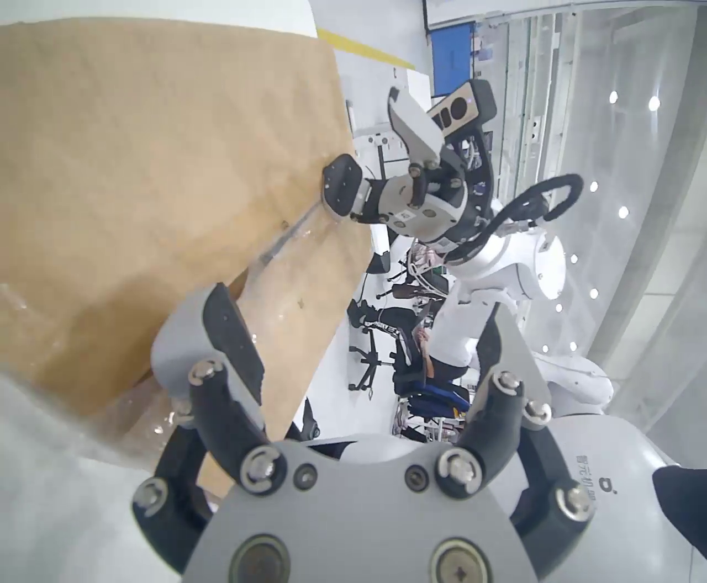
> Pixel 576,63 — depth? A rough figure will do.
Approximately 169 in
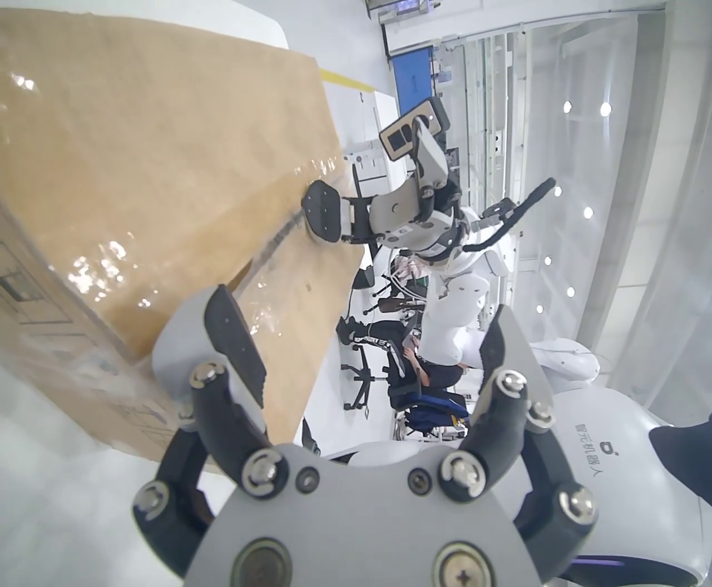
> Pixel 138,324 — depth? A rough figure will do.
Approximately 4 in
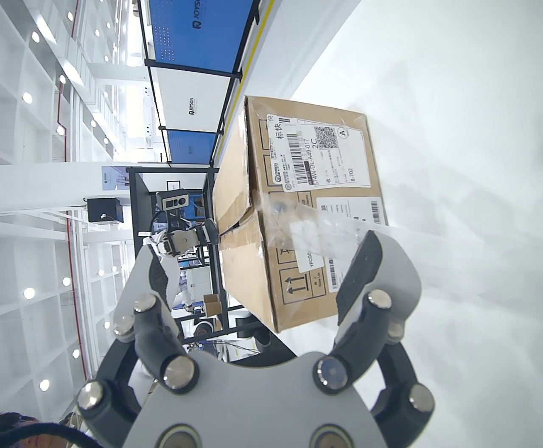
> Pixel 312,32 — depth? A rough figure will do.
Approximately 49 in
